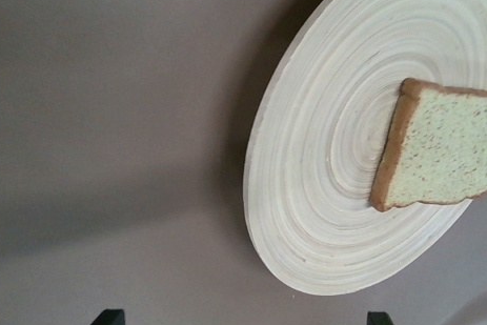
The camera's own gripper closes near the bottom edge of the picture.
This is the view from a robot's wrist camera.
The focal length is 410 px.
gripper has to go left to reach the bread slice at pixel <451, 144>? No
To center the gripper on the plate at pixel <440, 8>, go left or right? Right
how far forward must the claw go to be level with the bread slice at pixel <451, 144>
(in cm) ~19.2 cm
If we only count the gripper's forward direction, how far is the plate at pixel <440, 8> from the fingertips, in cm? ~14.2 cm
